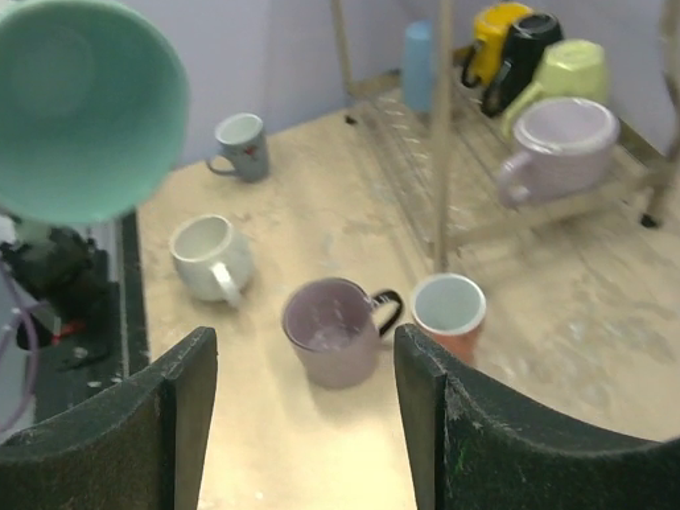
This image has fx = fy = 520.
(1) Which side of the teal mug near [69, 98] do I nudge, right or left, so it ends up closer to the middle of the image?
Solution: left
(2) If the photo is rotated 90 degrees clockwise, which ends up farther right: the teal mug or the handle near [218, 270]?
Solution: the teal mug
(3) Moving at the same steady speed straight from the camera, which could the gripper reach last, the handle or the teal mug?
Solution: the handle
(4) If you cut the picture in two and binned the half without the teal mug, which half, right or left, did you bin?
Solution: right
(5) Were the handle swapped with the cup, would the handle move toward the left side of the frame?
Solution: no
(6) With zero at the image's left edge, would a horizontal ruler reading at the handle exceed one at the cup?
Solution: no
